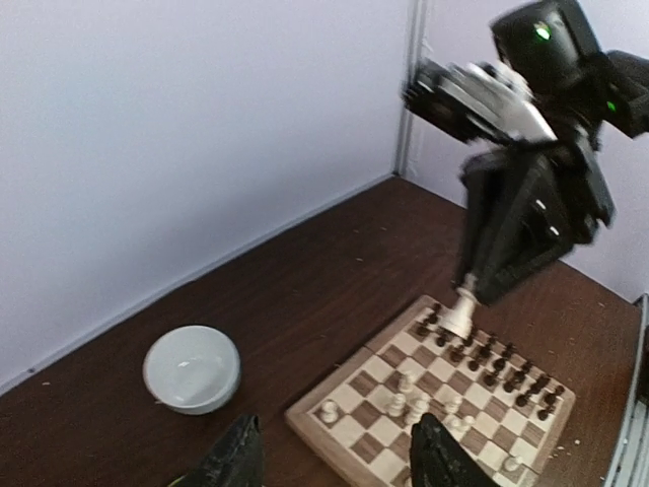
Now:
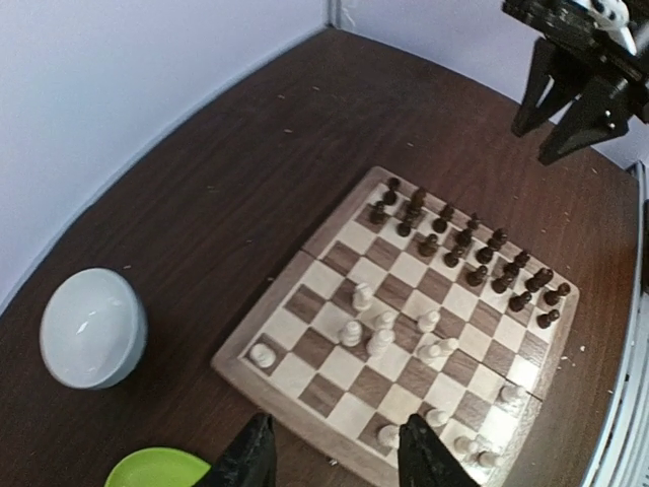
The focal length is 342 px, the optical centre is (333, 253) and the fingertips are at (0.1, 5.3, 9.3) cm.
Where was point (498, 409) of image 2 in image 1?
[501, 475]
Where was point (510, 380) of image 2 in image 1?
[512, 455]
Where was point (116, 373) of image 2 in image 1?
[204, 406]
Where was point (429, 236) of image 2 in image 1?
[458, 347]
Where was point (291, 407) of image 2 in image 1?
[343, 453]
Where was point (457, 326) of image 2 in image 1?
[474, 412]
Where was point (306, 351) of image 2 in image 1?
[360, 415]
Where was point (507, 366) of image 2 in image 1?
[510, 445]
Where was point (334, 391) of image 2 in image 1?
[377, 446]
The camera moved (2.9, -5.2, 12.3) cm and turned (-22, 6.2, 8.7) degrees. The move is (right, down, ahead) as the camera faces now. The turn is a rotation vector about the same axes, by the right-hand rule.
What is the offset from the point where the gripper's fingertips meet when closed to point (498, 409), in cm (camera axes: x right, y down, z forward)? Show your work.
Match in image 1: (501, 475)
Lens distortion: too large to triangulate
Depth ~ 26.7 cm
Right of the camera ~ 15.1 cm
Down from the camera ~ 14.3 cm
From the fingertips = (right, down, depth) - fingertips = (15.1, 14.3, 26.7) - (0.1, 5.3, 9.3) = (15.0, 9.0, 17.4) cm
Is that point where the fingertips would close? no
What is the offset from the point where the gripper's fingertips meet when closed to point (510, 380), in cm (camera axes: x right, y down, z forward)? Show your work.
Match in image 1: (512, 455)
Lens distortion: too large to triangulate
Depth ~ 27.9 cm
Right of the camera ~ 16.7 cm
Down from the camera ~ 12.1 cm
From the fingertips = (right, down, depth) - fingertips = (16.7, 12.1, 27.9) - (0.1, 5.3, 9.3) = (16.6, 6.8, 18.6) cm
Is that point where the fingertips would close? no
